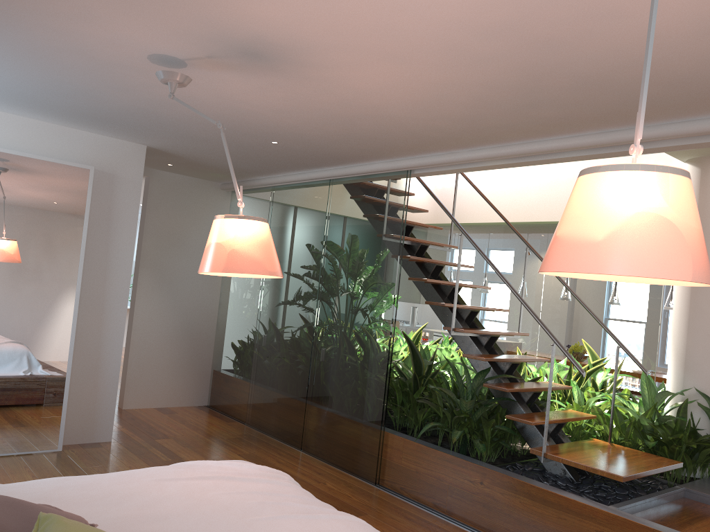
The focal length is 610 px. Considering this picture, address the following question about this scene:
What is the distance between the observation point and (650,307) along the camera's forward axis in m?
5.48

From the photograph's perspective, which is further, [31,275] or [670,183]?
[31,275]

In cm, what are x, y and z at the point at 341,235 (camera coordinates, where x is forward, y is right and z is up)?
(498, -11, 25)

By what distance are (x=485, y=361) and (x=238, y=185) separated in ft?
10.7

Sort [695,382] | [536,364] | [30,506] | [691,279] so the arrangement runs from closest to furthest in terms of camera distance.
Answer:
[691,279] → [30,506] → [695,382] → [536,364]

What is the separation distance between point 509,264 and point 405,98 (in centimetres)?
400

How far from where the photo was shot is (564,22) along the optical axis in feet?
6.76

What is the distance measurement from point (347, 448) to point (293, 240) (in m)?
1.88

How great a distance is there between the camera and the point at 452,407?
13.7 feet

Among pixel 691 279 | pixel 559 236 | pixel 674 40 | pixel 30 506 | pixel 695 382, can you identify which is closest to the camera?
pixel 691 279

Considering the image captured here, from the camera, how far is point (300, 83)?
2973mm

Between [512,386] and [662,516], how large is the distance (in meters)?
1.11

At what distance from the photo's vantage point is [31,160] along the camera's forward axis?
4.28 meters

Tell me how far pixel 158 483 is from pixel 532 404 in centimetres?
275

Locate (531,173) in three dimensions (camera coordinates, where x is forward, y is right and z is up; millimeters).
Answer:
(6410, 1840, 965)

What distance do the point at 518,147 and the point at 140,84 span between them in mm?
2148

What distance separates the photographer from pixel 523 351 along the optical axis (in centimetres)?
643

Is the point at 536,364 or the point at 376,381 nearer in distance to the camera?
the point at 376,381

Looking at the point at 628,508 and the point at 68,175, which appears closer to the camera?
the point at 628,508

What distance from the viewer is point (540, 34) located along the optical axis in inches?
85.3

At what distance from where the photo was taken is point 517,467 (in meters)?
3.99

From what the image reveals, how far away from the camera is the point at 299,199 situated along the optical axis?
5.50 meters

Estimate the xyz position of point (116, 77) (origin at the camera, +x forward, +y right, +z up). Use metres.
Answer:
(3.18, -1.23, 0.98)
